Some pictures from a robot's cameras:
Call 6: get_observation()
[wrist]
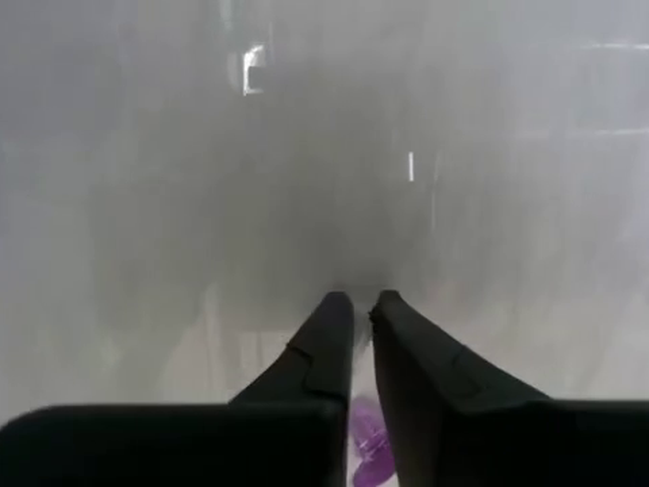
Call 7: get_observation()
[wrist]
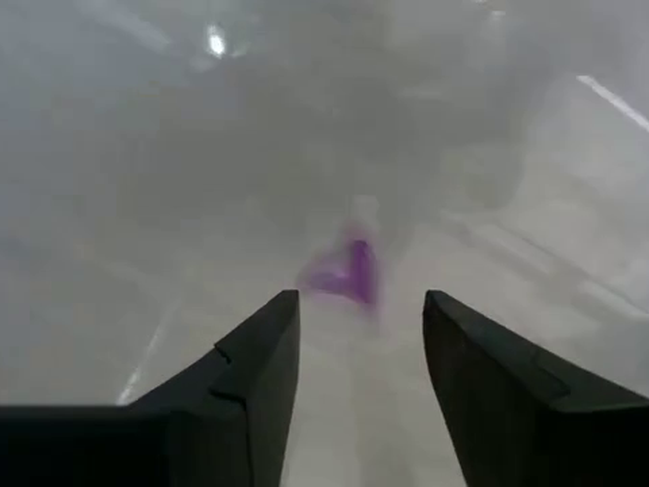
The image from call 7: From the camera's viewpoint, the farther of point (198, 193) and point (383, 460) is point (383, 460).
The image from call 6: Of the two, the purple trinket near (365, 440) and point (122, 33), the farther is the purple trinket near (365, 440).
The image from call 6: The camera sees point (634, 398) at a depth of 5 inches.
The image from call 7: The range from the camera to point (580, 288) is 5 inches.
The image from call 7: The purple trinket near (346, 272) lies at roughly 5 inches from the camera.
